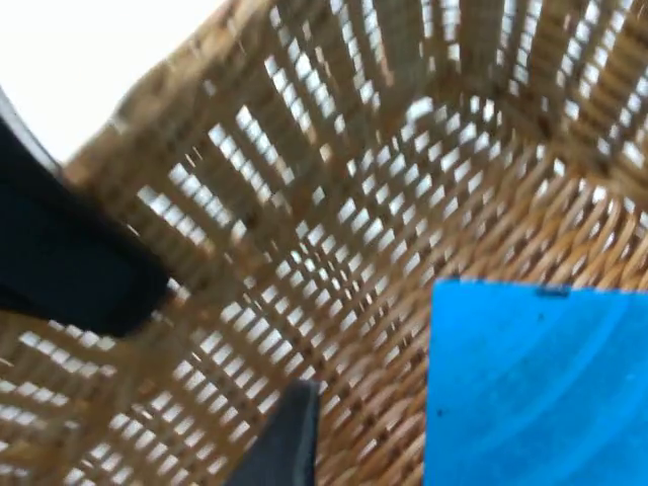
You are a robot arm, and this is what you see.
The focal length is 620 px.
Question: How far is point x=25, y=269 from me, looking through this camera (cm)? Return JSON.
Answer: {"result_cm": 15.3}

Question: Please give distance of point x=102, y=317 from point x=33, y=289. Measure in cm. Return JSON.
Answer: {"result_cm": 2.1}

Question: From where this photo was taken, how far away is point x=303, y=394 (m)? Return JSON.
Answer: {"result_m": 0.109}

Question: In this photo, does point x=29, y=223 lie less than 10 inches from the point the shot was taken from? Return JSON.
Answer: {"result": true}

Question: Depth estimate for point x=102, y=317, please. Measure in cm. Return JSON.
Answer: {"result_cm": 17.2}

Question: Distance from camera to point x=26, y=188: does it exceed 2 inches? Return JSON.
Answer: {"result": true}

